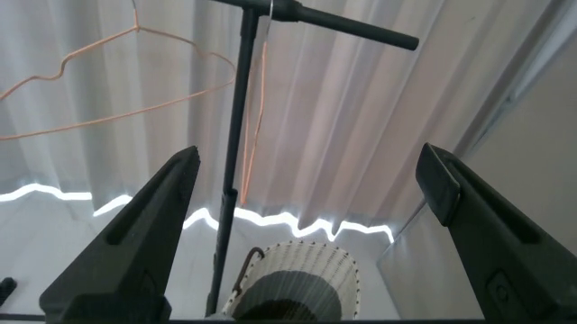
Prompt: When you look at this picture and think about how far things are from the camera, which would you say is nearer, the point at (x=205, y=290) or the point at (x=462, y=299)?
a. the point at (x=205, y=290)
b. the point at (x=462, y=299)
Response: b. the point at (x=462, y=299)

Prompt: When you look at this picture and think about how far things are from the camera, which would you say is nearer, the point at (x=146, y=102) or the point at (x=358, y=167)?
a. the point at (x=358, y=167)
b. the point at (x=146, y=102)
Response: b. the point at (x=146, y=102)

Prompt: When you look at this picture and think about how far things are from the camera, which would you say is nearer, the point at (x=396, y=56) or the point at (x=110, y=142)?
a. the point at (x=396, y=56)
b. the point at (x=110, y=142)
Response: a. the point at (x=396, y=56)

